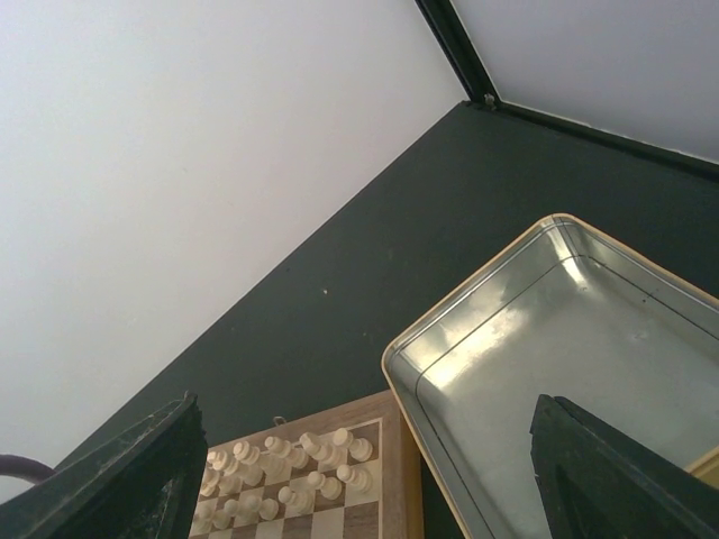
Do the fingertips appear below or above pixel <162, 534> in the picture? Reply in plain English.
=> In the picture, the fingertips are above pixel <162, 534>.
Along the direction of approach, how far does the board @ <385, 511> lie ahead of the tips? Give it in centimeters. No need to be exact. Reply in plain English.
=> The axial distance from the jaws to the board @ <385, 511> is 13 centimeters.
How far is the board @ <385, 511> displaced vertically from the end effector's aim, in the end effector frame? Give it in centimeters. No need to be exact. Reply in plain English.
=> In the wrist camera image, the vertical offset of the board @ <385, 511> from the gripper's pointing line is 21 centimeters down.
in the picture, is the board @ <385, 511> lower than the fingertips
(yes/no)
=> Yes.
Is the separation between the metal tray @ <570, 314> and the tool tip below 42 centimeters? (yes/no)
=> Yes.
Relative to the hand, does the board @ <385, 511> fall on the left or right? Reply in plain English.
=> To center on the board @ <385, 511>, the arm must translate right.
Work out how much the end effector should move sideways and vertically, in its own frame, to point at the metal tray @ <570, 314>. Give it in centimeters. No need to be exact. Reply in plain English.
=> In the gripper frame, pointing the fingers straight at the metal tray @ <570, 314> calls for a shift of 16 centimeters right and 10 centimeters down.
